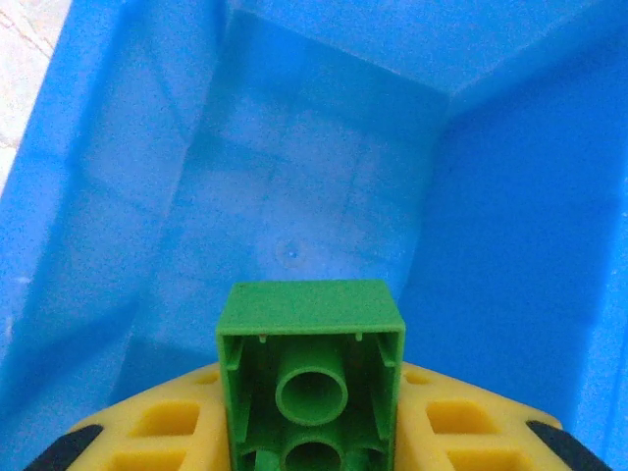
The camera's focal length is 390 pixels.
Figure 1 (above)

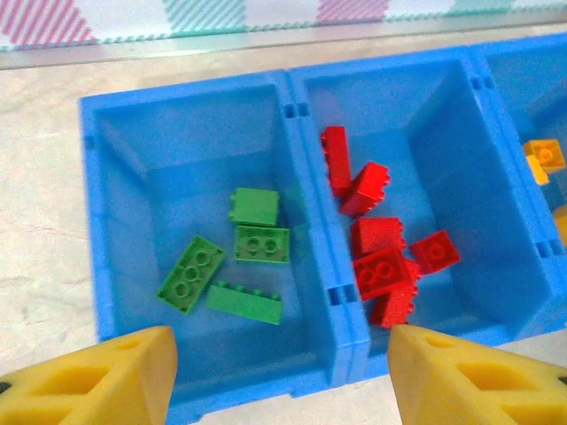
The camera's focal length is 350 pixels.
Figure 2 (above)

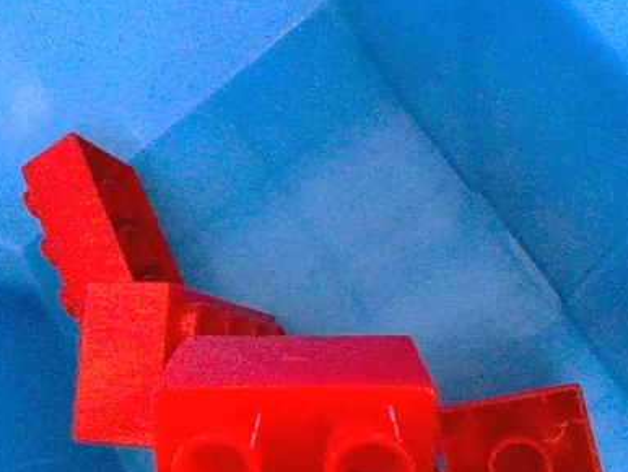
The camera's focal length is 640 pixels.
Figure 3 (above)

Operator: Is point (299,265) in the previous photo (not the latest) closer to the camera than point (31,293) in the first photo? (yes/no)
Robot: No
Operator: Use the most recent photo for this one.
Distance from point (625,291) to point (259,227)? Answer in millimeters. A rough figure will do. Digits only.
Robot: 107
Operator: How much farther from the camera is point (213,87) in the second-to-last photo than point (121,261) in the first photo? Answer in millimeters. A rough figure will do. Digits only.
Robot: 126
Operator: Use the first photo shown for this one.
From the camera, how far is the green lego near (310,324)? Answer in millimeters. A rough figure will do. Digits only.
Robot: 64
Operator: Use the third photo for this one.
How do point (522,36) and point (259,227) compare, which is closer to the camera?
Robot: point (522,36)
